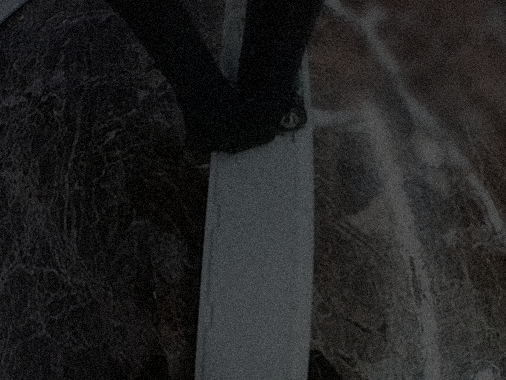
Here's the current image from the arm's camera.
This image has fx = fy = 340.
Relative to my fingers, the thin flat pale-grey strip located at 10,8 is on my left.
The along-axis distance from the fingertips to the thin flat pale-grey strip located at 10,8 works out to fourteen centimetres.
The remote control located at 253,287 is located three centimetres from the end effector's fingertips.
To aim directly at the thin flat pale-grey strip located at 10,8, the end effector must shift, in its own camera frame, up.
